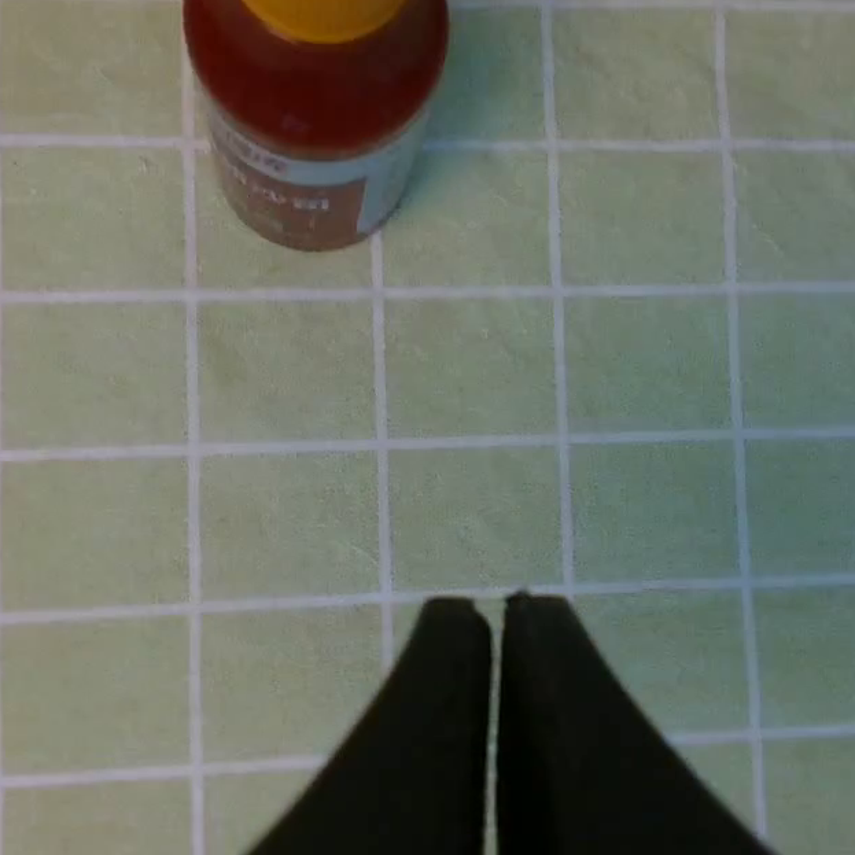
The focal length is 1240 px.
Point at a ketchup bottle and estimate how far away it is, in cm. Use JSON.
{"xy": [317, 7], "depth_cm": 19.4}
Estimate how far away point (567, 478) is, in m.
0.324
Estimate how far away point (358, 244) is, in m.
0.324
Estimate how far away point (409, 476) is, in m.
0.319
